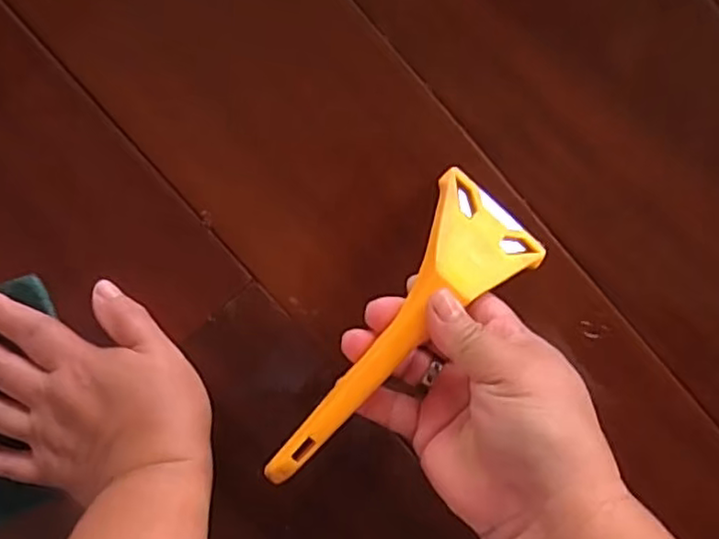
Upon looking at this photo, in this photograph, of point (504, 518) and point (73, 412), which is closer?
point (504, 518)

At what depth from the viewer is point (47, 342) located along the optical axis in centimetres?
31.9

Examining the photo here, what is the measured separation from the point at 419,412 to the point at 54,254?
0.659ft

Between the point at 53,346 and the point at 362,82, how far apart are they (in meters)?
0.20

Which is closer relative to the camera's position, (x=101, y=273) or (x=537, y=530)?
(x=537, y=530)

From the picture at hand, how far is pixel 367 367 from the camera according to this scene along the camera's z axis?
0.953 ft

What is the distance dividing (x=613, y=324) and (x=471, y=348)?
0.350 ft

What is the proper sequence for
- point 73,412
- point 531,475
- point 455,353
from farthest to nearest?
1. point 73,412
2. point 455,353
3. point 531,475

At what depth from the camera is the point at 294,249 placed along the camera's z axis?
333mm

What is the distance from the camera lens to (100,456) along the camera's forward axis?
30.9 centimetres

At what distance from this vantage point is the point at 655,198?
1.076ft

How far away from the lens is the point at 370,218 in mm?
328

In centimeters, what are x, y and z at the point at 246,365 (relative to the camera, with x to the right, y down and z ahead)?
(-5.8, 4.9, 33.9)

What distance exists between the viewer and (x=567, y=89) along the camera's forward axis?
324 mm

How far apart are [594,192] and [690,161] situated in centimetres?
4.8

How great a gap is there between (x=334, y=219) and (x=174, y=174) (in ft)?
0.27

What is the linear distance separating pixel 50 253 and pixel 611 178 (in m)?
0.29

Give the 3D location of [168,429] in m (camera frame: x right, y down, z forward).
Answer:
(-0.088, 0.074, 0.306)

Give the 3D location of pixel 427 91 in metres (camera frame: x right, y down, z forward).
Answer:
(0.033, -0.086, 0.321)

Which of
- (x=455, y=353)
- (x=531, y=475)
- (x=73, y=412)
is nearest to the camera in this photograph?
(x=531, y=475)

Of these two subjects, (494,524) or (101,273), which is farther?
(101,273)

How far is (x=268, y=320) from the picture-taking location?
33.7 cm

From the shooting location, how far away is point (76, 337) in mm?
325
